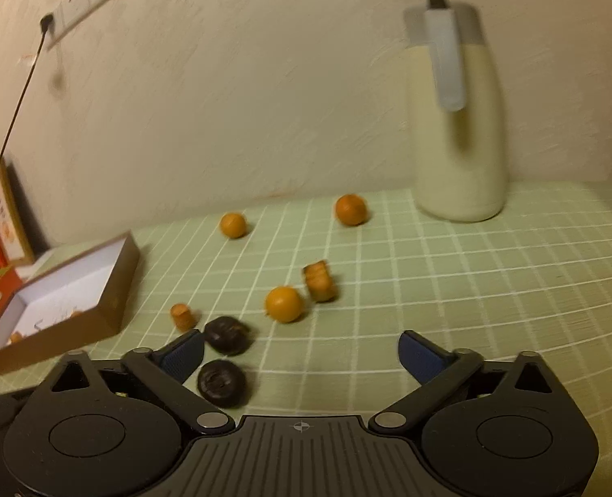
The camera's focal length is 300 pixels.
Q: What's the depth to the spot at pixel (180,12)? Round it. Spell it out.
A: thirty-five centimetres
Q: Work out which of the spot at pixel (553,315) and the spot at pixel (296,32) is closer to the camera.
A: the spot at pixel (553,315)
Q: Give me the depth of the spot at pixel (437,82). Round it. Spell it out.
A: twenty-three centimetres
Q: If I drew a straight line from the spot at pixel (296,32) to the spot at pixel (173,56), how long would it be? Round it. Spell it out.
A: twenty-one centimetres
